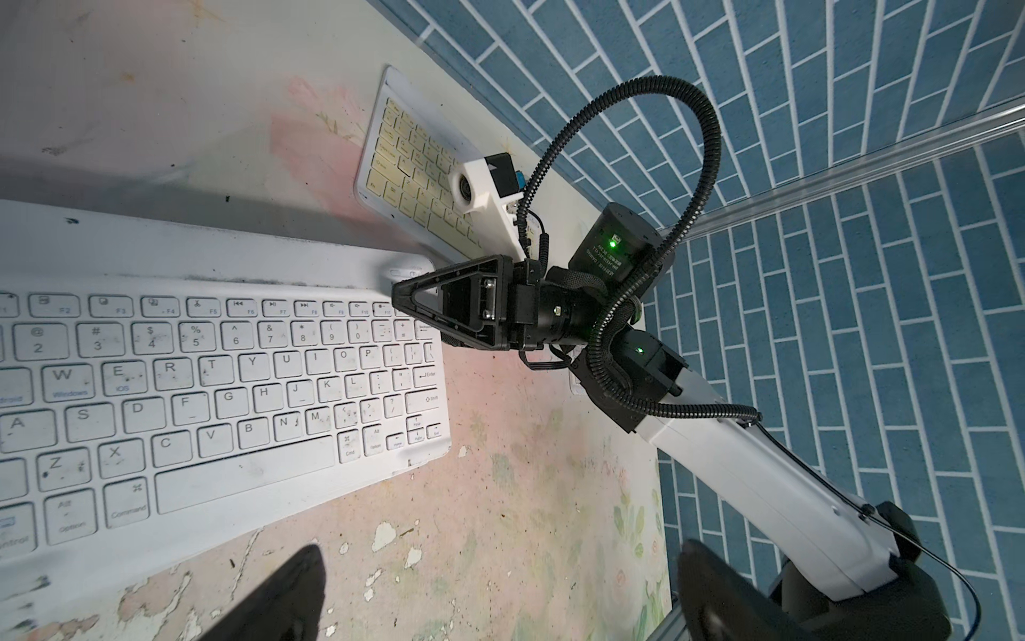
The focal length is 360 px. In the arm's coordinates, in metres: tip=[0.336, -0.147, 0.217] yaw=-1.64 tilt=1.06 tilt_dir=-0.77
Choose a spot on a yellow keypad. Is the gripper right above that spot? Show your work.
Yellow keypad: at (407, 166)
Where the gripper would land: (291, 493)
Gap right in the image ≈ 0.082 m
Gap up in the image ≈ 0.264 m
Image right, in the arm's axes = (cos(yaw), sin(yaw)) = (cos(-1.64), sin(-1.64)) = (-0.069, -0.998)
Image up, in the arm's axes = (-sin(yaw), cos(yaw)) = (0.998, -0.069)
Move = gap right × image right + gap up × image up = 0.082 × (-0.069, -0.998) + 0.264 × (0.998, -0.069) = (0.258, -0.100) m
New position = tip + move = (0.336, -0.147) + (0.258, -0.100) = (0.594, -0.247) m
Length of the move = √(0.258² + (-0.100)²) = 0.277 m
Lined up (within 0.02 m)? 0.277 ≥ 0.02, so no
